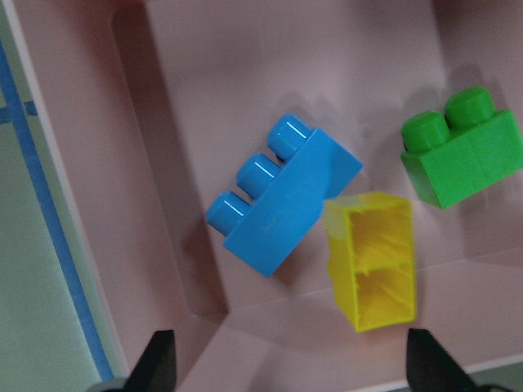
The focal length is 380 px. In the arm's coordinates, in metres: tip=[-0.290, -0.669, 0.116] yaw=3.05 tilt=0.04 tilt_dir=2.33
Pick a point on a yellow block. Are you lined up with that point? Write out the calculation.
Yellow block: pixel (368, 226)
Spot straight below the gripper: (279, 267)
Gap right in the image: about 0.052 m
Gap up in the image: about 0.029 m
Image right, in the arm's axes = (cos(yaw), sin(yaw)) = (cos(3.05), sin(3.05)) = (-0.996, 0.091)
Image up, in the arm's axes = (-sin(yaw), cos(yaw)) = (-0.091, -0.996)
Move = gap right * image right + gap up * image up = 0.052 * (-0.996, 0.091) + 0.029 * (-0.091, -0.996) = (-0.054, -0.024) m
New position = tip + move = (-0.290, -0.669) + (-0.054, -0.024) = (-0.344, -0.693) m
Length of the move = sqrt((-0.054)^2 + (-0.024)^2) = 0.059 m
Lined up (within 0.02 m)? 0.059 >= 0.02, so no
